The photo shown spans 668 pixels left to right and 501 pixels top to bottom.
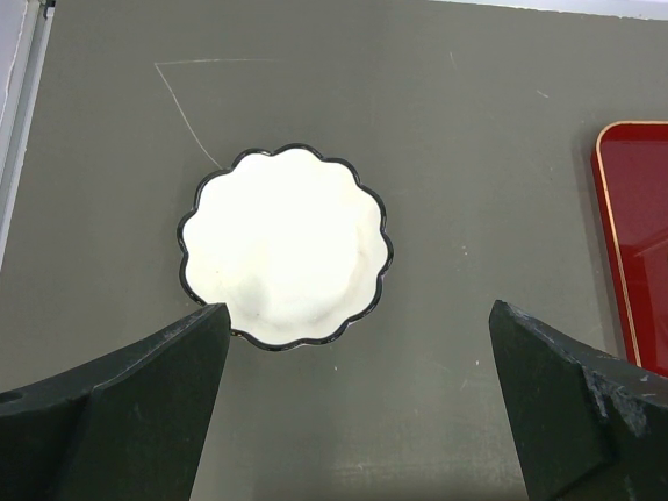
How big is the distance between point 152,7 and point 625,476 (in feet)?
1.507

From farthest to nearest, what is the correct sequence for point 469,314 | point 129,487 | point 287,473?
point 469,314, point 287,473, point 129,487

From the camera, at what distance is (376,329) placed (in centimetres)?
33.4

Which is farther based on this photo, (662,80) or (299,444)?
(662,80)

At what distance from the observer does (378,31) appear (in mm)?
403

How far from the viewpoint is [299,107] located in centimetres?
38.0

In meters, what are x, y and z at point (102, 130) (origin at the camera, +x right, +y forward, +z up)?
(-0.183, 0.367, 0.095)

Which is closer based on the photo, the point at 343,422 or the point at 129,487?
the point at 129,487

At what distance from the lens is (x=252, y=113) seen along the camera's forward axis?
0.376 metres

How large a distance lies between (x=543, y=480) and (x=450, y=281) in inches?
9.78

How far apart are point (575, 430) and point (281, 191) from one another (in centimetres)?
27.1

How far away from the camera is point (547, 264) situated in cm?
35.3

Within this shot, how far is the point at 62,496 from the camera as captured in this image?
0.071 m

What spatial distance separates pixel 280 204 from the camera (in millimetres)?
334

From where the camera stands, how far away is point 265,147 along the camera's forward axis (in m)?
0.369

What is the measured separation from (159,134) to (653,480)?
37.9 centimetres

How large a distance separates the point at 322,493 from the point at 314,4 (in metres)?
0.399

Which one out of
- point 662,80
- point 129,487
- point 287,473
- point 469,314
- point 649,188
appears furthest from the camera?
point 662,80

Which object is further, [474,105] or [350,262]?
[474,105]

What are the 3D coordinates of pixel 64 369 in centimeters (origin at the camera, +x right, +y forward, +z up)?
(-18.6, 31.9, -8.2)

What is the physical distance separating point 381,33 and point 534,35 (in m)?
0.144

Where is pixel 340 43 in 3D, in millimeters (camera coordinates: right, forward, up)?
(6, 398, 181)

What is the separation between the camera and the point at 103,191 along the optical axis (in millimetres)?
354
